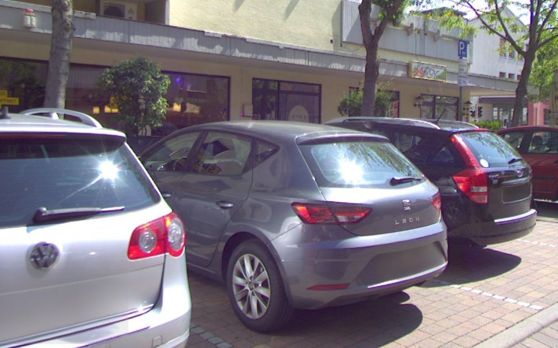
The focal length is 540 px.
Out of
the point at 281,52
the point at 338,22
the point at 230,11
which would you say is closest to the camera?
the point at 281,52

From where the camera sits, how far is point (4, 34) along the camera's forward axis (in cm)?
1020

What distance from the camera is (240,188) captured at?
4.04m

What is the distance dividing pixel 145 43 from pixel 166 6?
1.91 m

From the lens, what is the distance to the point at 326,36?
17450 mm

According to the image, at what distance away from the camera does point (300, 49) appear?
1390 centimetres

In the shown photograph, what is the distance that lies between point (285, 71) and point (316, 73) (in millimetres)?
1354

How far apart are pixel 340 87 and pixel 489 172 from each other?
1295 cm

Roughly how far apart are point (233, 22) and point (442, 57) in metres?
10.6

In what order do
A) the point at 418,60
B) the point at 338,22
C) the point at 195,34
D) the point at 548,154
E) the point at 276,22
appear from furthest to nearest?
the point at 418,60, the point at 338,22, the point at 276,22, the point at 195,34, the point at 548,154

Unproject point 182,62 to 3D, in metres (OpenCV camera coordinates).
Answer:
(-2.54, -2.82, 14.01)

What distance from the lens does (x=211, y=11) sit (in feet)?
47.4

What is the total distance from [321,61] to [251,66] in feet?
7.32

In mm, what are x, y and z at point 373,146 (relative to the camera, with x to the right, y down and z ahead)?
(825, -236, 4752)

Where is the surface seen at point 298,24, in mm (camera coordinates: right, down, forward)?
(604, -4480, 16597)

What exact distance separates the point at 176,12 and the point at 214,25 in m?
1.19

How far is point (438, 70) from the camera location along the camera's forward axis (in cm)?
1790

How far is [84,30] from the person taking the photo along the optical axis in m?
10.1

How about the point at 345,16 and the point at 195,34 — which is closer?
the point at 195,34

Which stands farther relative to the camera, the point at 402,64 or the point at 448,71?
the point at 448,71

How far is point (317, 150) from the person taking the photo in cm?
397

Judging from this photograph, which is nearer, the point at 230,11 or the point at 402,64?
the point at 230,11

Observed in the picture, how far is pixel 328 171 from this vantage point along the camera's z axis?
3.81 meters
